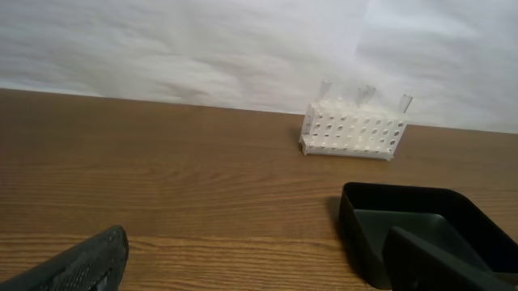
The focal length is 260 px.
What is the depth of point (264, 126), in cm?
56.8
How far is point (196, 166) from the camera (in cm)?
41.8
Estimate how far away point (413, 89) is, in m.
0.643
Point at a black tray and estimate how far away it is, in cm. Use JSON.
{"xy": [430, 211], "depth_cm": 38.2}
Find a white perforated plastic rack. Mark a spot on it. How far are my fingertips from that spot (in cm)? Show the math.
Where the fingertips would meet: pixel (254, 242), depth ~ 9.7 cm
White perforated plastic rack: pixel (350, 128), depth ~ 47.4 cm
Ahead = object depth - fingertip depth = 47.4 - 9.7 = 37.7 cm
Right of the fingertips ~ 17.3 cm
Down from the fingertips ~ -6.7 cm
Straight-line distance = sqrt(ahead**2 + right**2 + down**2) = sqrt(37.7**2 + 17.3**2 + (-6.7)**2) = 42.0 cm
